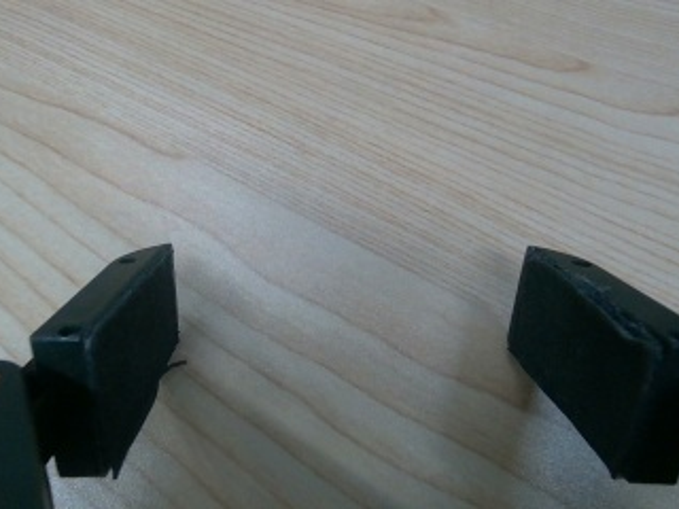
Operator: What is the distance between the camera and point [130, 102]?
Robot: 13.4 cm
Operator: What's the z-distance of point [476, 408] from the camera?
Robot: 10.0 cm
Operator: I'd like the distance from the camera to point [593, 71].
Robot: 15.3 cm
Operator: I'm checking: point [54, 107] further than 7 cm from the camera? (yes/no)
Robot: Yes
